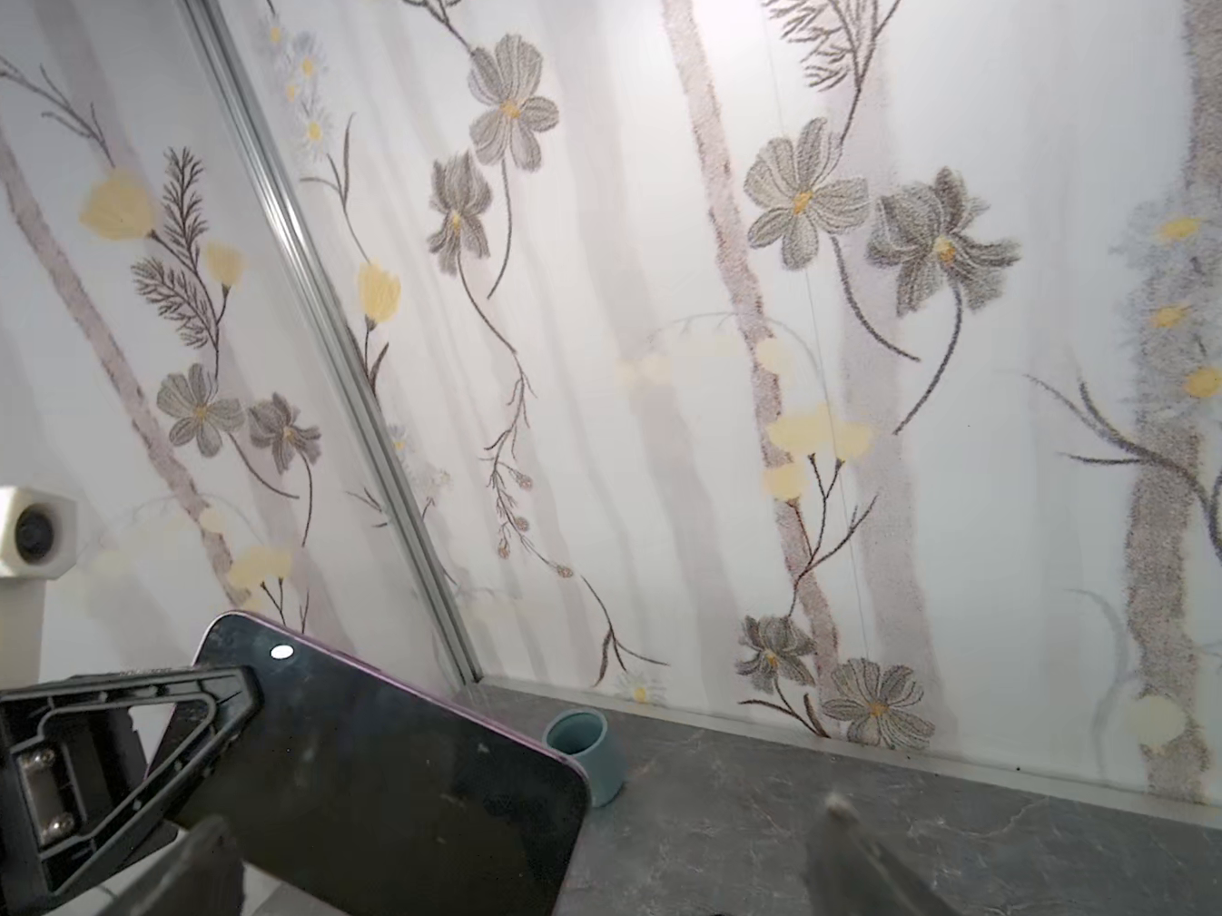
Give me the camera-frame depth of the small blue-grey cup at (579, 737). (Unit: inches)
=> 28 inches
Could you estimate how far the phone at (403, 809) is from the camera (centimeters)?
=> 20 centimeters
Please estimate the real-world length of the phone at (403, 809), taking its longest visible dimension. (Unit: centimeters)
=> 12 centimeters
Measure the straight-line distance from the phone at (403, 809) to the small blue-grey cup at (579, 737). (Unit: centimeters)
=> 54 centimeters
